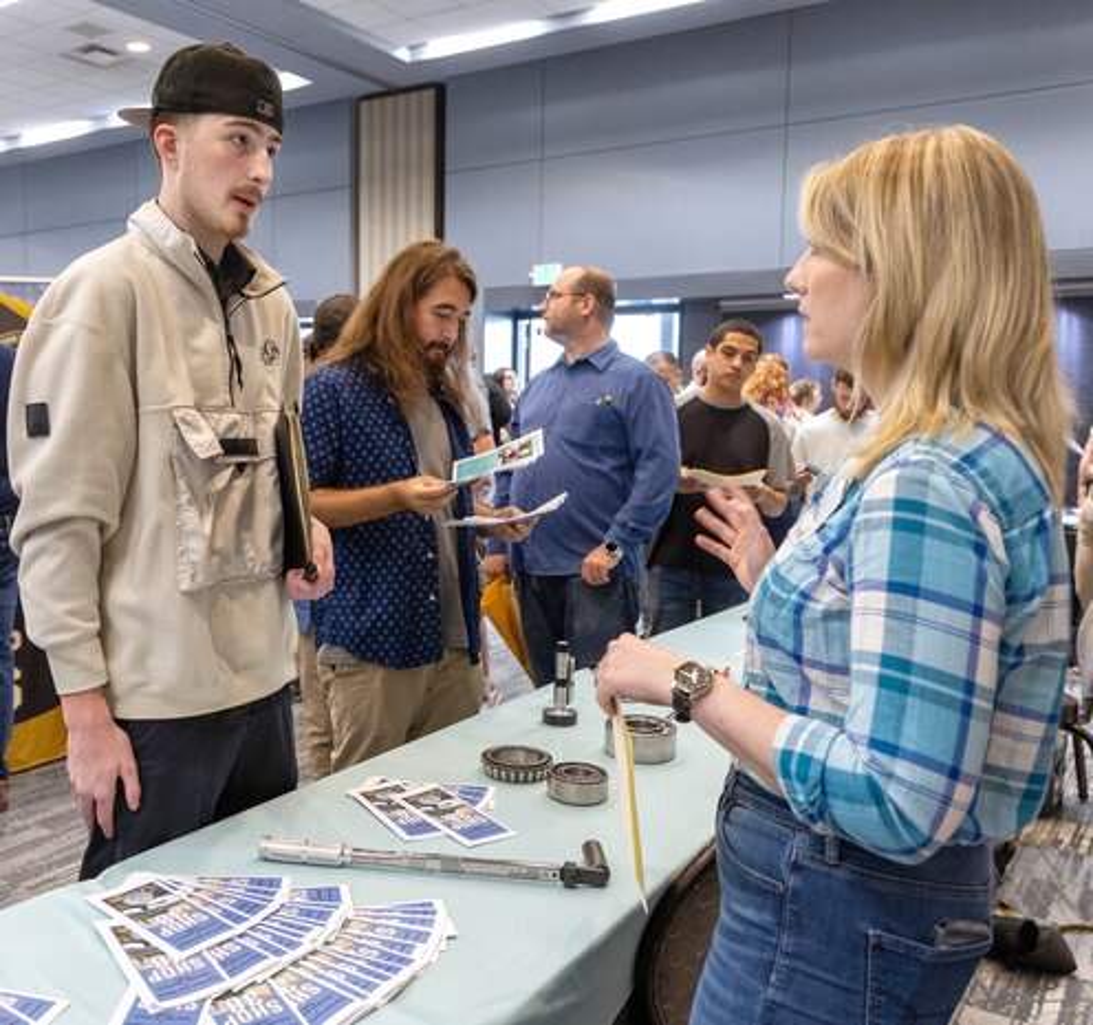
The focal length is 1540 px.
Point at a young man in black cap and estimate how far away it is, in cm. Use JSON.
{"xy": [168, 481], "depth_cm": 231.8}
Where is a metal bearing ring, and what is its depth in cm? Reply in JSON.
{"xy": [516, 763], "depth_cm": 260.3}
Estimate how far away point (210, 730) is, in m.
2.360
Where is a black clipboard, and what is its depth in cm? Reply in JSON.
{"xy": [294, 492], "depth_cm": 245.5}
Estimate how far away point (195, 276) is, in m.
2.404
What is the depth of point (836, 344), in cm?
185.1
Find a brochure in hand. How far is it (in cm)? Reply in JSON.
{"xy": [499, 459], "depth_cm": 313.1}
